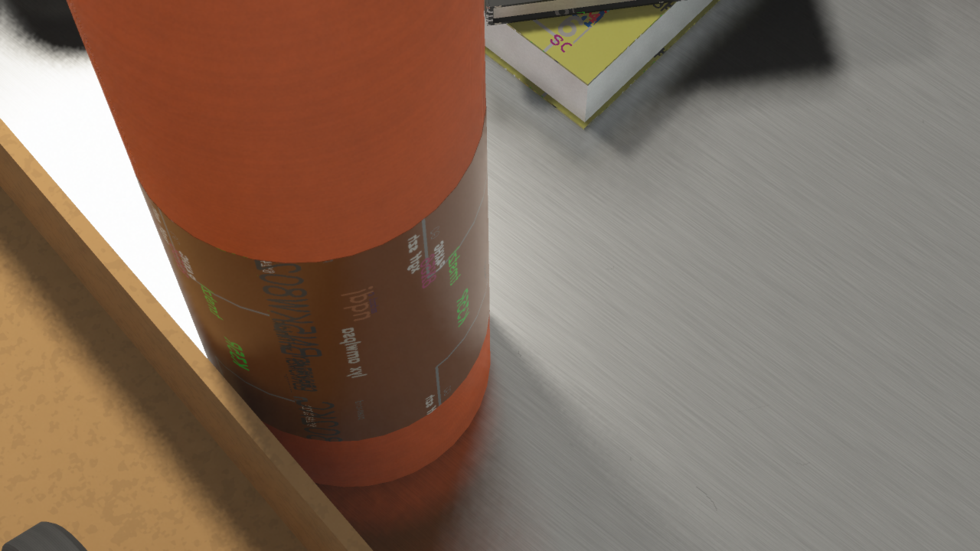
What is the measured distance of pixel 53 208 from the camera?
48.7cm

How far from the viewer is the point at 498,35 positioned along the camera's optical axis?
1.906ft

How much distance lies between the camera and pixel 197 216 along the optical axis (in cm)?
37.4

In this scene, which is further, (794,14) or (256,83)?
(794,14)

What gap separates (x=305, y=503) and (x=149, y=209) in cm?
9.3

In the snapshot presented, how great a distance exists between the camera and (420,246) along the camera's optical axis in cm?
39.8

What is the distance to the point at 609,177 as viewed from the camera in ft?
1.874

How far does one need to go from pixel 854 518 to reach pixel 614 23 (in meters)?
0.182

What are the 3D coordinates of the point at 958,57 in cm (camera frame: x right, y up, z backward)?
(16.6, 7.7, -59.2)

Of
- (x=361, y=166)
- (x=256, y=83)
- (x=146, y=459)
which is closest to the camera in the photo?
(x=256, y=83)

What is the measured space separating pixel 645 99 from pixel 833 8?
80 mm

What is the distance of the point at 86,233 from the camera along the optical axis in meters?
0.478

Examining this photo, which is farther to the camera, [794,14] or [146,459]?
[794,14]

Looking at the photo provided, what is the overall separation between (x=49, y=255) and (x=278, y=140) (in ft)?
0.805

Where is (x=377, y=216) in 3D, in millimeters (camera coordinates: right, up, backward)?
(-25, 13, -373)

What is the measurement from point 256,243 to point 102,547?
17.5cm

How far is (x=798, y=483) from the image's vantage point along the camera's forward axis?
1.711 feet

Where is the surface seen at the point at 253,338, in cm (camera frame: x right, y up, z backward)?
(-6.1, -1.6, -42.9)

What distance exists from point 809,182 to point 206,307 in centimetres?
23.4

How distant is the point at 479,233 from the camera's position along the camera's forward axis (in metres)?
0.436

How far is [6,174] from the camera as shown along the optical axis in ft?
1.737

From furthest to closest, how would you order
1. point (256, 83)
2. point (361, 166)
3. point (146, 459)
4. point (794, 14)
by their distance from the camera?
point (794, 14) → point (146, 459) → point (361, 166) → point (256, 83)

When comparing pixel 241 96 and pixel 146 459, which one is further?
pixel 146 459
